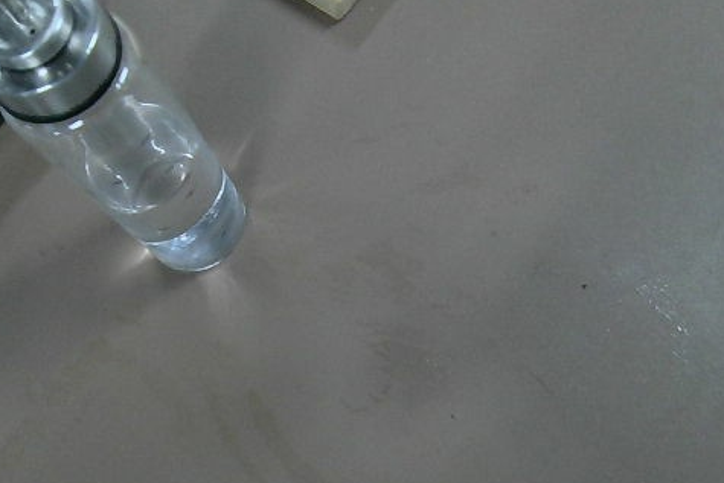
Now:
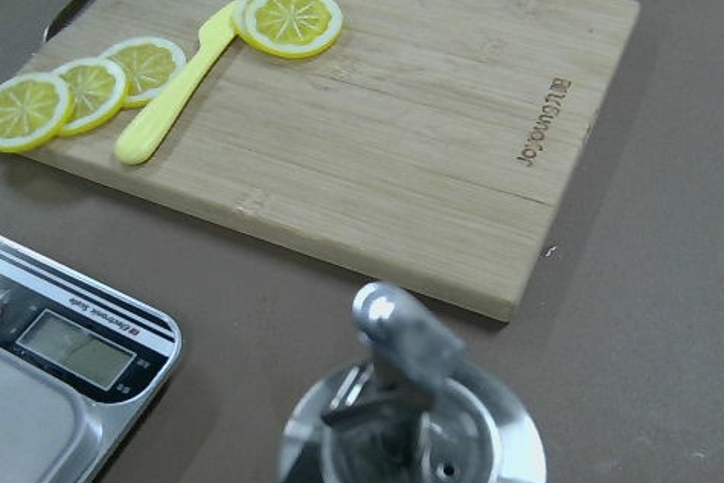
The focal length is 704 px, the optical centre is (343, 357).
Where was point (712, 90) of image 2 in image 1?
out of view
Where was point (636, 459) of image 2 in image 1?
[392, 138]
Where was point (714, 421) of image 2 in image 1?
[463, 120]
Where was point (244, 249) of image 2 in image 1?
out of view
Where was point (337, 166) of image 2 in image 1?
out of view
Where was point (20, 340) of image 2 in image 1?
out of view
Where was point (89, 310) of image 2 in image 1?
out of view
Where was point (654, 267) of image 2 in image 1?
out of view
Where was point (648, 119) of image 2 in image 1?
out of view
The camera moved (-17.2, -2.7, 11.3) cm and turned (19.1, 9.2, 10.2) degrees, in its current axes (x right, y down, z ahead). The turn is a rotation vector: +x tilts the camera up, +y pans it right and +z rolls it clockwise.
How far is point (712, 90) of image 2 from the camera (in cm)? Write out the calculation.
In image 1: out of view, so can't triangulate
Estimated depth ≈ 40.5 cm
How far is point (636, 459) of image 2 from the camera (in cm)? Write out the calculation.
In image 1: (392, 138)
Lens distortion: small
With the camera's turn undone = (392, 138) rotated by (-19.1, -9.2, -10.2) degrees = (261, 383)
Disparity in x = 261 - 636 = -375 px
Pixels from centre = 261 - 343 = -82 px
Depth = (focal length · move right - pixels from centre · move ahead) / disparity = (704 · (-17.2) - (-82) · 11.3) / (-375) = (-12108.8 - (-926.6)) / (-375) = -11182.2 / (-375) = 29.8 cm
